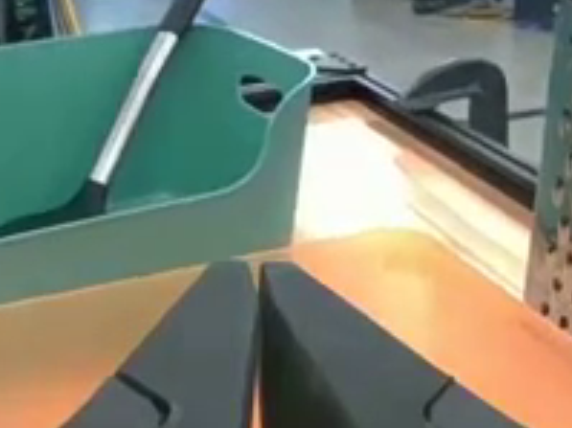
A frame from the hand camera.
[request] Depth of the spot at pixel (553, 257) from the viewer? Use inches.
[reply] 16.9 inches
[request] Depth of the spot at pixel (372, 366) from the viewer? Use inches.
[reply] 3.1 inches
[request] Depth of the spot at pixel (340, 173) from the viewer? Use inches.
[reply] 26.8 inches
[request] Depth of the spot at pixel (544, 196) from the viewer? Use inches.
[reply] 16.9 inches
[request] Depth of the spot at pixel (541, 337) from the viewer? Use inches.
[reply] 13.6 inches
